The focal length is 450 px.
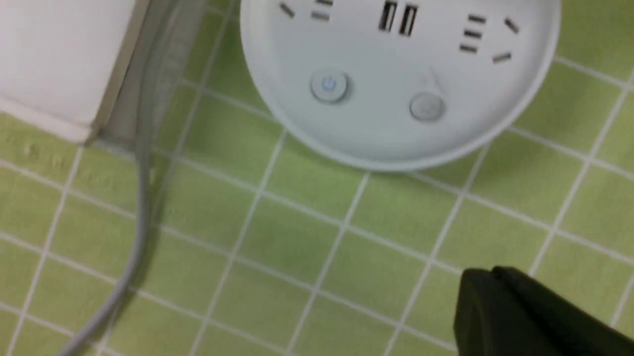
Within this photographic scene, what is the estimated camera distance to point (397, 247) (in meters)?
0.233

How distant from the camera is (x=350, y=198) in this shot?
9.07 inches

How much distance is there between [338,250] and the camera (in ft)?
0.769

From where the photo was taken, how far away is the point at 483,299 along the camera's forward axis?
89mm

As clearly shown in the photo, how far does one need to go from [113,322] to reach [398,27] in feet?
0.690

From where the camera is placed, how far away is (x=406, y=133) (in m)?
0.193

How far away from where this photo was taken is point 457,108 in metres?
0.190

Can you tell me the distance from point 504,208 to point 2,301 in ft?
0.899

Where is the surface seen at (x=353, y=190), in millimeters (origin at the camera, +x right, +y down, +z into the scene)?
(14, 2, 230)

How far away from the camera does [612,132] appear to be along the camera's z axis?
0.219 metres

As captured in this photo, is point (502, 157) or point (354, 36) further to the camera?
point (502, 157)

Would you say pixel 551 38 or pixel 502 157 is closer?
pixel 551 38

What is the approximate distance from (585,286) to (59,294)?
0.277 metres

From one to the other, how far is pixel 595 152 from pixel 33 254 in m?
0.294

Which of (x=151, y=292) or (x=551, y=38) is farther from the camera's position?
(x=151, y=292)

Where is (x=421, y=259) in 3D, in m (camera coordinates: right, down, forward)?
(0.049, 0.038, 0.233)

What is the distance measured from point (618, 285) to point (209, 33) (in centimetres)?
24.1

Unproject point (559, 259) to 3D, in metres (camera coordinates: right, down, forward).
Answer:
(0.118, 0.037, 0.229)

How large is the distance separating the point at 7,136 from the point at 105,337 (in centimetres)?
11.9

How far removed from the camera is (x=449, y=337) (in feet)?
0.777

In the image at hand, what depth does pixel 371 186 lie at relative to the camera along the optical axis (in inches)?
9.01
